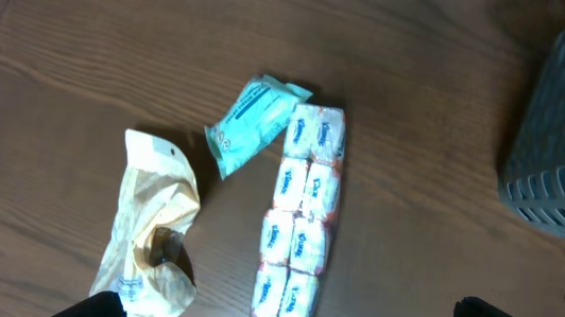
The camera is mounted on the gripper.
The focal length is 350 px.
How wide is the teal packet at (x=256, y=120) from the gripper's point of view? Around 5.5 cm.
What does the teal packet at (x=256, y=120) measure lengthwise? Around 11.3 cm.
